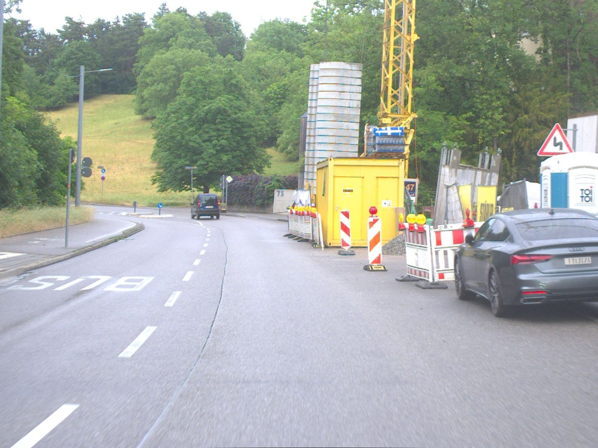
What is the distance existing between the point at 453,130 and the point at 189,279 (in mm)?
32106

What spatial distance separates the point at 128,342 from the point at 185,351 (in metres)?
1.19

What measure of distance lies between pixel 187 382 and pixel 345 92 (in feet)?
126

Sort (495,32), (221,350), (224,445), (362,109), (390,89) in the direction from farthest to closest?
(390,89) → (495,32) → (362,109) → (221,350) → (224,445)

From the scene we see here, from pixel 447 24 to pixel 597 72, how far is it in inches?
296

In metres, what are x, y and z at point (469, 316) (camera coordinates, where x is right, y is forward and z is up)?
(2.28, 17.06, -1.22)

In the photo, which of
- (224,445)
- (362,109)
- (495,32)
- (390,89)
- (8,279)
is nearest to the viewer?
(224,445)

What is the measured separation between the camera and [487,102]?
180 feet

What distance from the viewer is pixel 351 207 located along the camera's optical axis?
40930 mm

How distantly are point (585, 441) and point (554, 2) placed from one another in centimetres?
4922

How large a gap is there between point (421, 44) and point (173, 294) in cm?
3649

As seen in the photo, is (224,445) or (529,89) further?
(529,89)

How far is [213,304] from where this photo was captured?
18707 mm

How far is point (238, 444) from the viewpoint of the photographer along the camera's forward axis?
8094 millimetres

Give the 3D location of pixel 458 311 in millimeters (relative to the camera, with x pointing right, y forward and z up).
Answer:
(2196, 17678, -1209)

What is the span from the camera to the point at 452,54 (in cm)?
6576

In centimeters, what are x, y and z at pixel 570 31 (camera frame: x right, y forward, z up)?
(1210, 5687, 851)

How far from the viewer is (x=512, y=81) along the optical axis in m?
54.0

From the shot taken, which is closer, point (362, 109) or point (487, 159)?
point (362, 109)

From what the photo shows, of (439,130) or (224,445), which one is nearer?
(224,445)

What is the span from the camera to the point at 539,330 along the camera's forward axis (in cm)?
1581

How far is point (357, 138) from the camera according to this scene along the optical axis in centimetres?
4850

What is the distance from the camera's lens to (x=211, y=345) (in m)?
13.5
